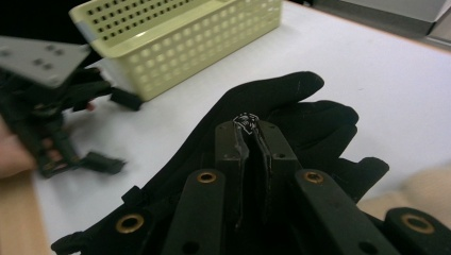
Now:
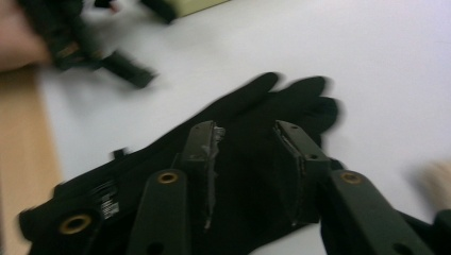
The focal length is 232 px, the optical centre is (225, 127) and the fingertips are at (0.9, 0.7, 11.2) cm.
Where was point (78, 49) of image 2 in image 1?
[60, 157]
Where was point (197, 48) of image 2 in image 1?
[161, 128]
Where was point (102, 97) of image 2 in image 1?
[85, 186]
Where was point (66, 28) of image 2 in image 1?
[49, 144]
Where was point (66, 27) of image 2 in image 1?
[49, 143]
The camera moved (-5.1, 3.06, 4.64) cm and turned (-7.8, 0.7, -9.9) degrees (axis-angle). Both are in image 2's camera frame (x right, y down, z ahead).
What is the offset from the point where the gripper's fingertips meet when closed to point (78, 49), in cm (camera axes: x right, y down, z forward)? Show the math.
Same point in image 1: (60, 157)
Lens distortion: small
With the camera's turn undone = (60, 157) rotated by (7.8, -0.7, 9.9) degrees = (56, 96)
Shift in y = 96 - 49 = 47 px
Pixels from centre = 96 - 127 = -31 px
Depth = (focal length * move down - pixels from centre * move ahead) / shift = (232 * 3.06 - (-31) * 4.64) / 47 = (709.92 - (-143.84)) / 47 = 853.76 / 47 = 18.2 cm
Right of the camera: about -11.7 cm
Down from the camera: about -6.2 cm
From the fingertips = (right, down, depth) - fingertips = (-11.7, -6.2, 18.2) - (0.9, 0.7, 11.2) = (-12.6, -6.9, 7.0) cm
Between the fingers? no
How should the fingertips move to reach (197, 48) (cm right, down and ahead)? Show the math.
Same point in image 1: (161, 128)
Lens distortion: small
With the camera's turn undone = (161, 128) rotated by (7.8, -0.7, 9.9) degrees = (161, 85)
Shift in y = 85 - 48 = 37 px
Pixels from centre = 85 - 127 = -42 px
Depth = (focal length * move down - pixels from centre * move ahead) / shift = (232 * 3.06 - (-42) * 4.64) / 37 = (709.92 - (-194.88)) / 37 = 904.8 / 37 = 24.5 cm
Right of the camera = (x - centre x) * depth / focal length = (197 - 225) * 24.5 / 232 = -3.0 cm
Down from the camera = (y - centre y) * depth / focal length = (48 - 127) * 24.5 / 232 = -8.3 cm
From the fingertips = (right, down, depth) - fingertips = (-3.0, -8.3, 24.5) - (0.9, 0.7, 11.2) = (-3.9, -9.0, 13.3) cm
Between the fingers? no
